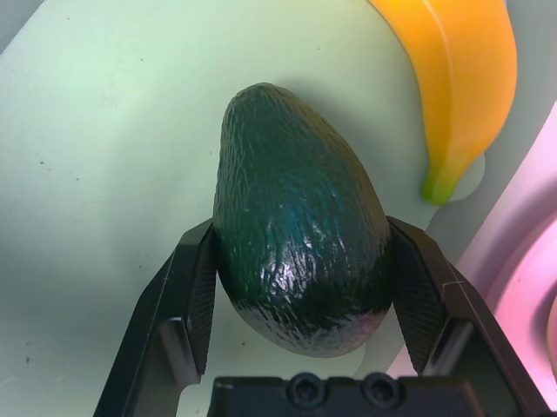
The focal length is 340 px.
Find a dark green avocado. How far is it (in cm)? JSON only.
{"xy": [300, 223], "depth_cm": 9.1}
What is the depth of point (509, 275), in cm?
15.1
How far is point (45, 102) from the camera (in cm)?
13.8
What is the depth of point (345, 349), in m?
0.101
